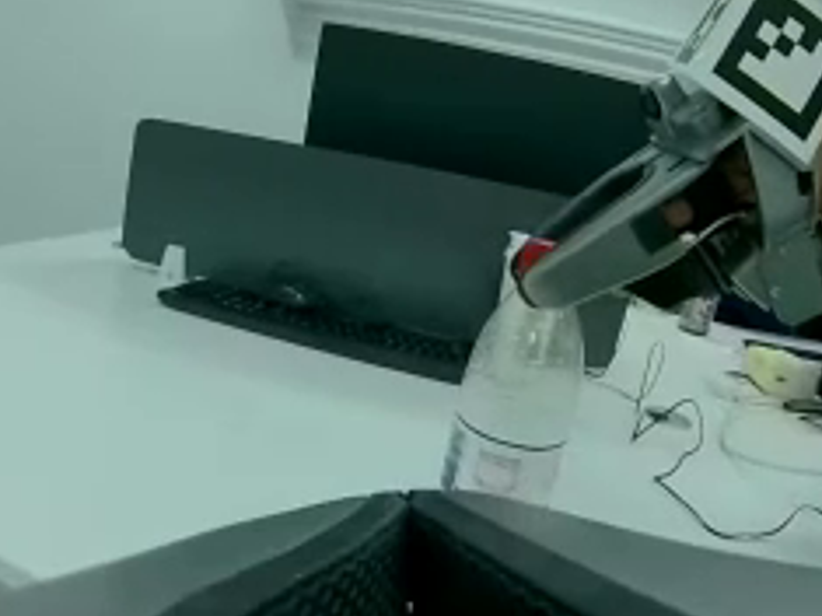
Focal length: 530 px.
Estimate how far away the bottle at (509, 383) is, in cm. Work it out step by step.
Actual span ≈ 6.3 cm
Endpoints: (466, 373), (578, 401)
Span in the image = √((578 − 466)² + (401 − 373)²) = 115 px
Distance from the camera = focal length × actual span ÷ span in the image = 530 × 6.3 ÷ 115 = 29.0 cm
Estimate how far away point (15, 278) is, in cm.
68.2
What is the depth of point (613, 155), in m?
0.842
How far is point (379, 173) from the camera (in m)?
0.765
